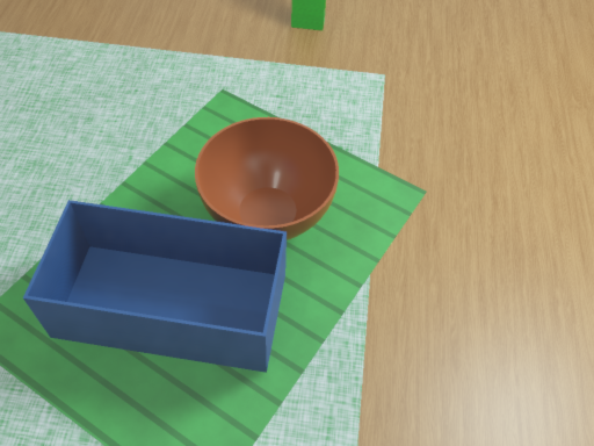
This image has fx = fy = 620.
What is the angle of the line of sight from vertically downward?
35°
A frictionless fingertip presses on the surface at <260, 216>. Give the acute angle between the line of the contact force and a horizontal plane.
90°
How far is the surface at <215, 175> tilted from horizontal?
61°
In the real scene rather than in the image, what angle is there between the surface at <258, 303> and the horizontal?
0°
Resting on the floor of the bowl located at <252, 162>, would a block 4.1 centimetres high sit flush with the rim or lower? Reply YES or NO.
YES
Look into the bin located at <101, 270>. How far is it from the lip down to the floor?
9.1 centimetres
